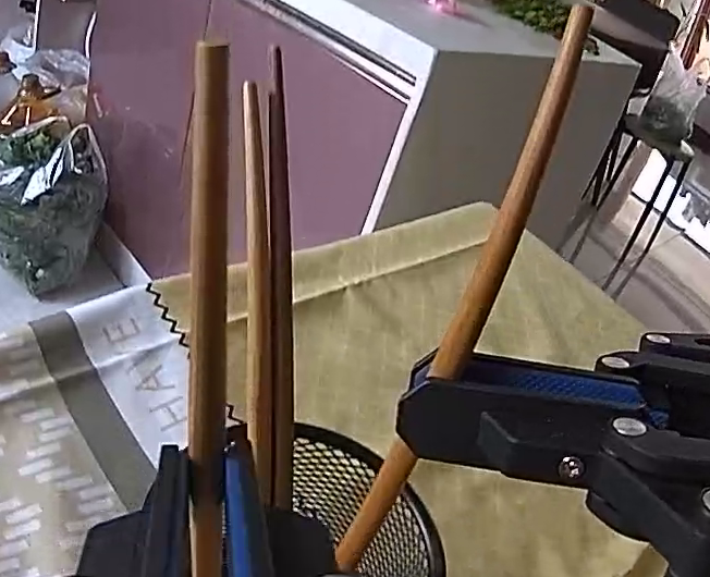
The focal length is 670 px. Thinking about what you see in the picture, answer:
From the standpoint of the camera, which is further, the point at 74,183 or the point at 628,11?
the point at 628,11

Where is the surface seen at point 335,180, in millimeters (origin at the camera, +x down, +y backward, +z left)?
(-135, -836, 22)

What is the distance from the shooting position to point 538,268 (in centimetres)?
54.4

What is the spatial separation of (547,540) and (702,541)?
25.7 centimetres

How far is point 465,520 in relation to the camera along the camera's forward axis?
1.064 ft

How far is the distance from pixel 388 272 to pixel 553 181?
721 millimetres

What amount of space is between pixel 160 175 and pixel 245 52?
369 millimetres

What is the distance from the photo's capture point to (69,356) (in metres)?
0.312

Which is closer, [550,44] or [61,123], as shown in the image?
[550,44]

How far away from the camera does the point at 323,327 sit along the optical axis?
0.398 m

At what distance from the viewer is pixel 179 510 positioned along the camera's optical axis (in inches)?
3.83

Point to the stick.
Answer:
(507, 254)

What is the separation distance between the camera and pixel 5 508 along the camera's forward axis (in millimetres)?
244

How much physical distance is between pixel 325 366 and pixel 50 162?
106.3 cm

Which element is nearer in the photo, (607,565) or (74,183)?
(607,565)

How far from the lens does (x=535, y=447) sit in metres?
0.126

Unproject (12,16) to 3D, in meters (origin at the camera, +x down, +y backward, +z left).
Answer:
(-0.807, -1.652, 0.958)

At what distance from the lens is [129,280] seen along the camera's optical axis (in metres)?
1.383

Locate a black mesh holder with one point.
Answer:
(408, 540)
